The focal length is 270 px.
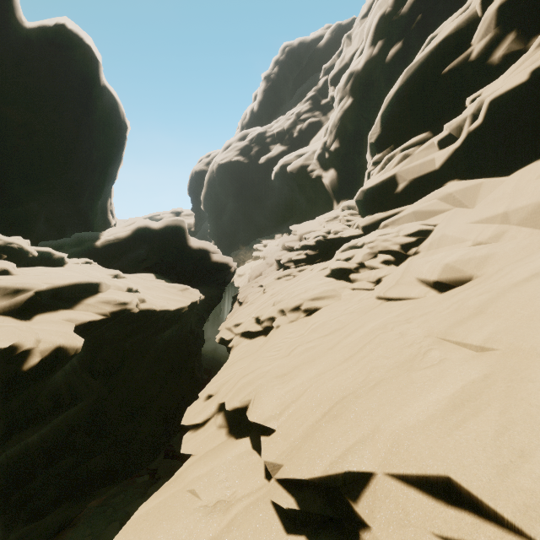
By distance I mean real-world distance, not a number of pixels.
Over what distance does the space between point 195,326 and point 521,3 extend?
20896mm

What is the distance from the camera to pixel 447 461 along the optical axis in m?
2.18

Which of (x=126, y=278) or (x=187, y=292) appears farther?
(x=187, y=292)

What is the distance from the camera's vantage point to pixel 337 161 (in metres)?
36.1

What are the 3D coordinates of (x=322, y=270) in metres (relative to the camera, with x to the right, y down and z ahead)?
(2.92, 0.02, 14.95)

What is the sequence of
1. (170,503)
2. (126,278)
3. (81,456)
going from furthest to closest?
(126,278) → (81,456) → (170,503)

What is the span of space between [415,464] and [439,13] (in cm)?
3707

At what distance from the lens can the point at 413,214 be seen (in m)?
12.3

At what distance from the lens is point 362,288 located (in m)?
10.8

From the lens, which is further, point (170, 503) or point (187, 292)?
point (187, 292)

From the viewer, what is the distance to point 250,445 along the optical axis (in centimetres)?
486

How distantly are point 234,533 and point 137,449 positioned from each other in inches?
509

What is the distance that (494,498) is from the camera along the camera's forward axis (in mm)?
1812

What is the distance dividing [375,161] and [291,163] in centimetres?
2803

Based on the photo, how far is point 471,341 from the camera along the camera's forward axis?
4.16 meters

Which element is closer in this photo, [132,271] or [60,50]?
[132,271]

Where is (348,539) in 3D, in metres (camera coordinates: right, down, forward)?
(0.75, 2.57, 2.57)

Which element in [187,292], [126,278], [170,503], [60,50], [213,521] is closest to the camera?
[213,521]

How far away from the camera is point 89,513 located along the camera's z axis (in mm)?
13859

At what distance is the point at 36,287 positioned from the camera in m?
7.81

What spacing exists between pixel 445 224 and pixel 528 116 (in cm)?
414

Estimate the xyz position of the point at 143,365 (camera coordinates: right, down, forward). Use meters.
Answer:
(-6.32, 4.77, 13.44)

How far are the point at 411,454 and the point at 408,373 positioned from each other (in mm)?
1741
